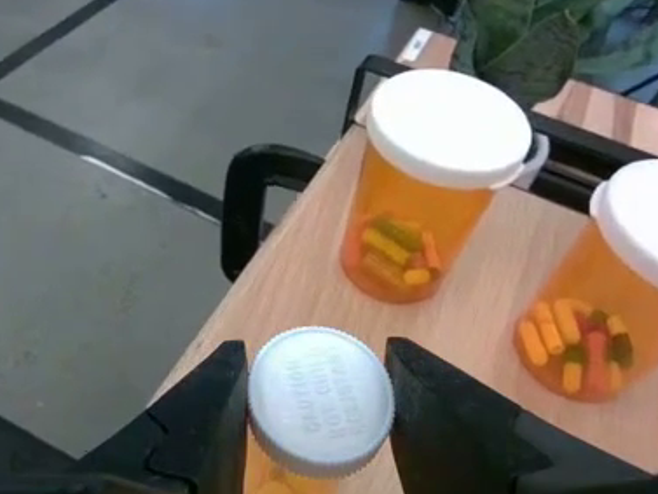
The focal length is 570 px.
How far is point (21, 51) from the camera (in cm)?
196.7
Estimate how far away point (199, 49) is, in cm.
204.1
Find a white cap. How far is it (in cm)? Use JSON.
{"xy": [318, 386], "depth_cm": 9.7}
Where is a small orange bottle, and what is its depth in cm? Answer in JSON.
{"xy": [454, 147], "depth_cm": 14.8}
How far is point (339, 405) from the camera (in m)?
0.095
